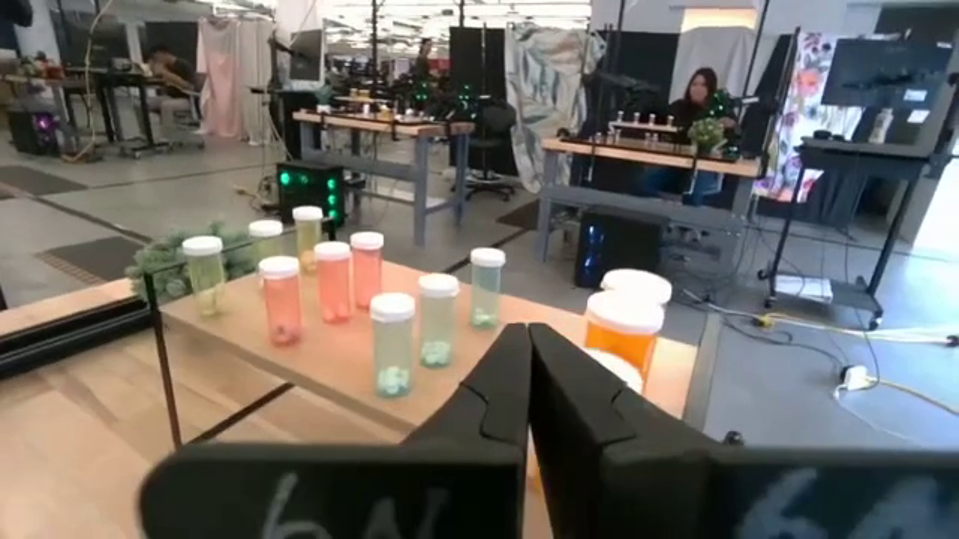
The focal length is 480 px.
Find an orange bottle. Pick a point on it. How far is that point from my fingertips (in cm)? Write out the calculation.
Where the fingertips would meet: pixel (524, 349), depth: about 10.9 cm
Orange bottle: pixel (331, 252), depth: about 37.8 cm
Ahead = object depth - fingertip depth = 37.8 - 10.9 = 26.9 cm
Right of the fingertips: about -12.5 cm
Down from the fingertips: about -3.0 cm
Distance = sqrt(ahead^2 + right^2 + down^2) = sqrt(26.9^2 + (-12.5)^2 + (-3.0)^2) = 29.8 cm
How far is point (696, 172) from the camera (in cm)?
296.7
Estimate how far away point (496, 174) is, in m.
5.264
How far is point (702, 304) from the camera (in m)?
2.899
